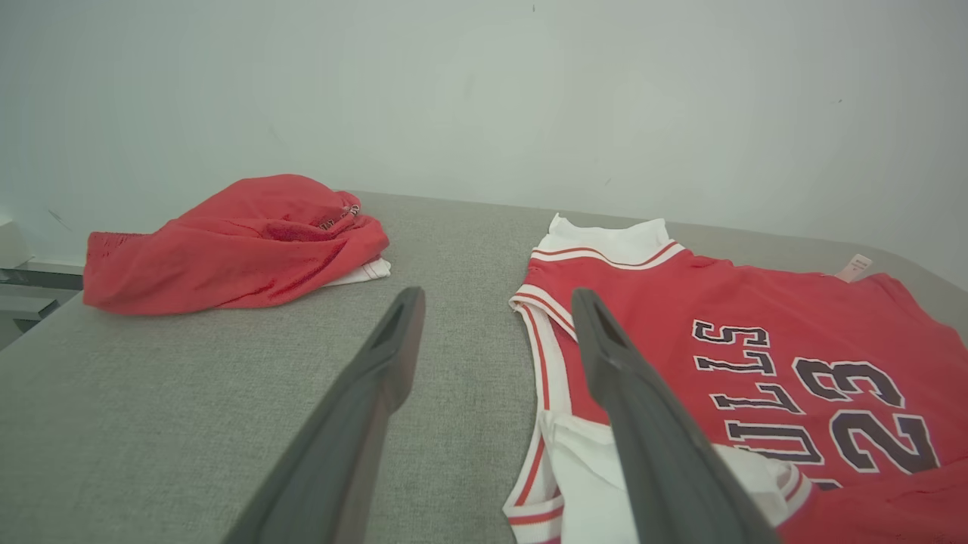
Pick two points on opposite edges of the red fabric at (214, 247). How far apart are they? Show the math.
Physical size ≈ 23.7 cm
Edges: (86, 263), (381, 227)
Size in pixels = √((381 - 86)² + (263 - 227)²) = 297 px
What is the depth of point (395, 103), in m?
0.584
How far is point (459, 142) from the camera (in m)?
0.621
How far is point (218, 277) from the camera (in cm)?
25.2
